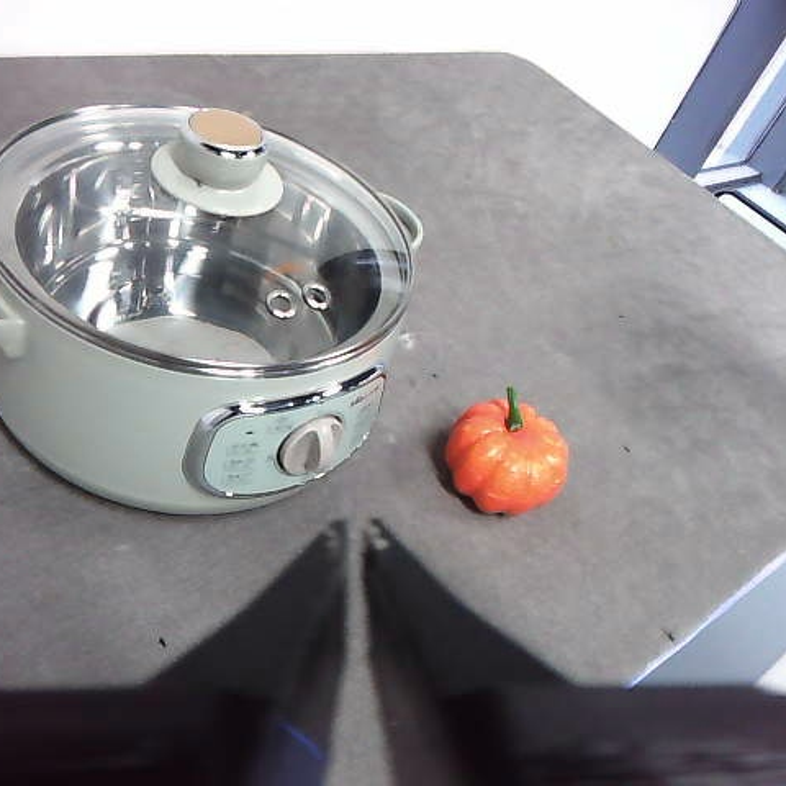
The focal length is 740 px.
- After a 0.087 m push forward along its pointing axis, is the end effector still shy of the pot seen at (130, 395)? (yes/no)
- yes
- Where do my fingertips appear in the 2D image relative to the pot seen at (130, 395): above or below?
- below
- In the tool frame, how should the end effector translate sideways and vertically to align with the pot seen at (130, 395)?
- left: 0.107 m, then down: 0.053 m
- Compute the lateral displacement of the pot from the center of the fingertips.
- left: 0.107 m
